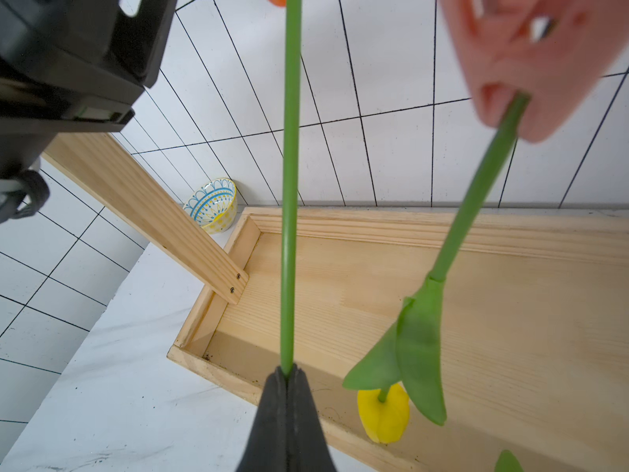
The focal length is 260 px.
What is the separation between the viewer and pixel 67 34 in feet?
0.20

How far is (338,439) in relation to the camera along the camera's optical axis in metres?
0.23

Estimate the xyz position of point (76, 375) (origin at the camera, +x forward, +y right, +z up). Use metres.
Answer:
(0.424, -0.424, -0.232)

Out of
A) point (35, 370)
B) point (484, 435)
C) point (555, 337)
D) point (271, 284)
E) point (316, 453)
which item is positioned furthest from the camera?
point (35, 370)

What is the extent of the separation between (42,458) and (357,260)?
0.54m

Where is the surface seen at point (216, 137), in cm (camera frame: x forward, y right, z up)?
(44.3, -17.3, 15.9)

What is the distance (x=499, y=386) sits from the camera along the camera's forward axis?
9.94 inches

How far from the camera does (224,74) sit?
1.160 ft

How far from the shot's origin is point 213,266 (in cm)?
34.5

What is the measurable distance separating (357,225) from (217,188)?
1.042ft

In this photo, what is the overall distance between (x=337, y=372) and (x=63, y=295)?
0.56 metres

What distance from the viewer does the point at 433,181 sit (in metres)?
0.39

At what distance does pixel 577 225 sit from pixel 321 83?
29.0cm

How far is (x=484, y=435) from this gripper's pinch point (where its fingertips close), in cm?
23.2

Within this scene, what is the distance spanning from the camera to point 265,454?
5.9 centimetres

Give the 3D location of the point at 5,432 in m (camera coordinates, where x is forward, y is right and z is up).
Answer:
(0.413, -0.554, -0.328)

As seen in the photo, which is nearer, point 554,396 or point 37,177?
point 37,177

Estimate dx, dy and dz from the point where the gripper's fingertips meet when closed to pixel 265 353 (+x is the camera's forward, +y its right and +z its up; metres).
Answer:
(0.239, -0.055, -0.090)

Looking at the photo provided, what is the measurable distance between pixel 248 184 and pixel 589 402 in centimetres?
49.4

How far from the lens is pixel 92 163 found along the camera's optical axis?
0.21m

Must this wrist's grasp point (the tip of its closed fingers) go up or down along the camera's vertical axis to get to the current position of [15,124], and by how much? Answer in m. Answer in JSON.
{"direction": "up", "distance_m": 0.081}

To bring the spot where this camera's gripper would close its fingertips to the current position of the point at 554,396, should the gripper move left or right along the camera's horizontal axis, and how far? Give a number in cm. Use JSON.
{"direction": "right", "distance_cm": 20.5}

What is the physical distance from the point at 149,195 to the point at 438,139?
0.34 meters

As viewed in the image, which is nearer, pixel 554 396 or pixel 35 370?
pixel 554 396

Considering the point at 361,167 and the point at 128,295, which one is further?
the point at 128,295

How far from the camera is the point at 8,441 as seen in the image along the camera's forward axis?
0.42m

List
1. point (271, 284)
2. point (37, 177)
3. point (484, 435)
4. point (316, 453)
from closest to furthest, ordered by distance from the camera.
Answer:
point (316, 453)
point (37, 177)
point (484, 435)
point (271, 284)
